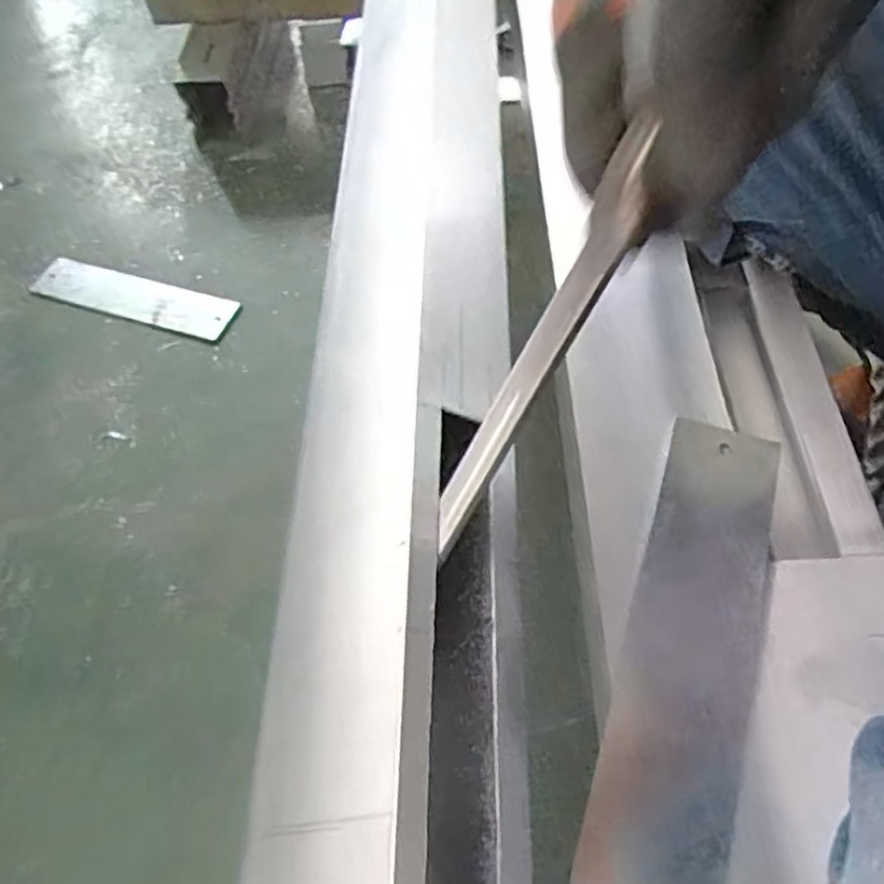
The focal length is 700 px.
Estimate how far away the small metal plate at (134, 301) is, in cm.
78.7
